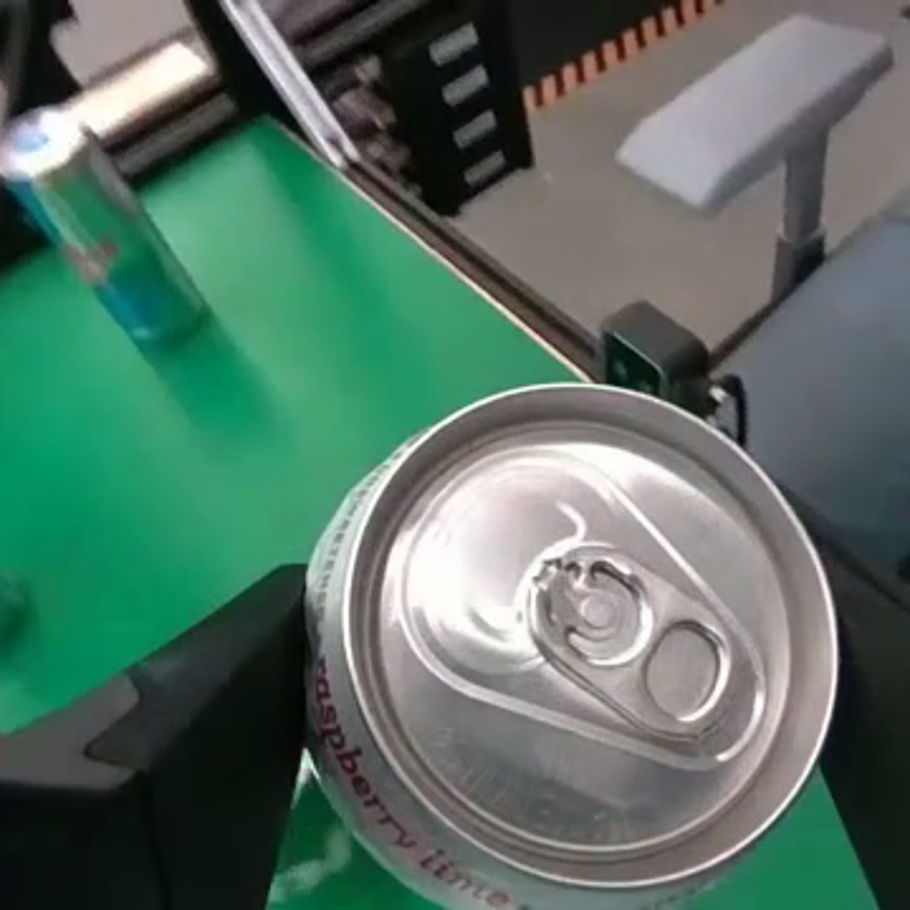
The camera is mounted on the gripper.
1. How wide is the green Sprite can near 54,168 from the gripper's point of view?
5 cm.
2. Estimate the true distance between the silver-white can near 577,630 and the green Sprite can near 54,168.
43 cm.
